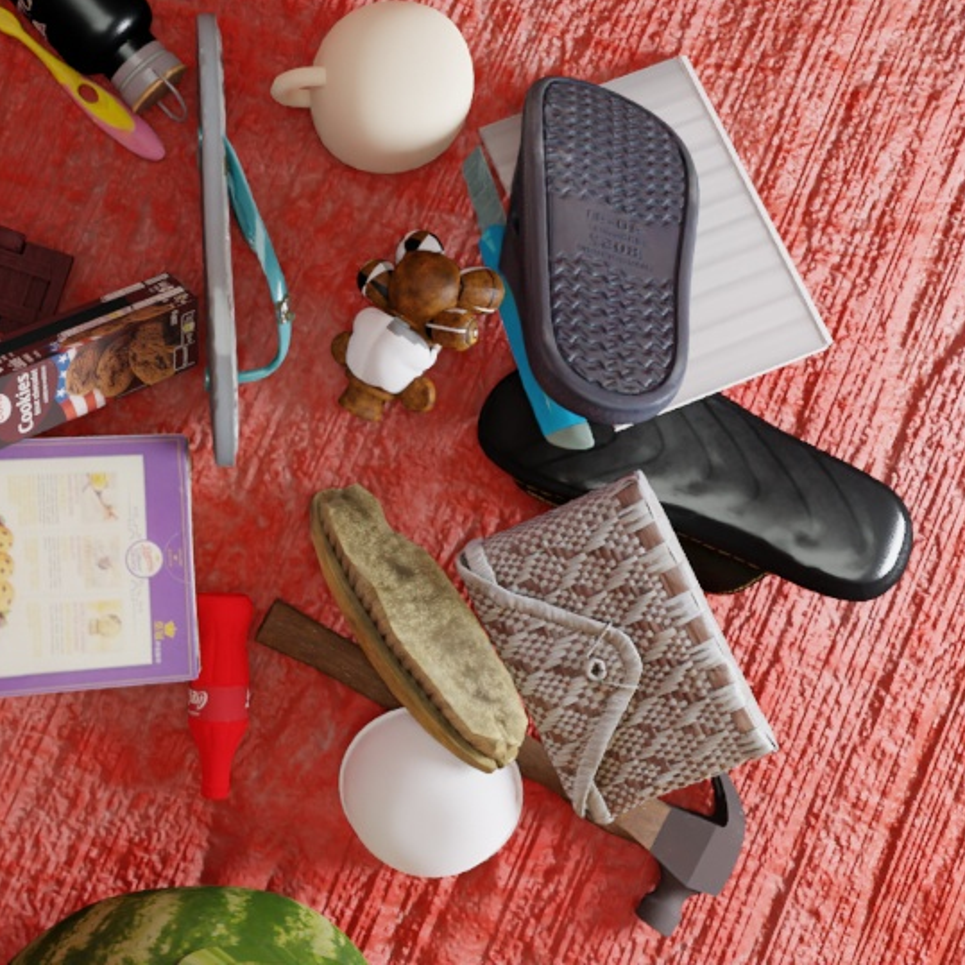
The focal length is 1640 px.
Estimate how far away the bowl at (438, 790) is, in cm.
96.3
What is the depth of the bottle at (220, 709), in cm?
97.4
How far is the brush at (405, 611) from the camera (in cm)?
96.3
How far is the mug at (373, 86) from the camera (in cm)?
97.6
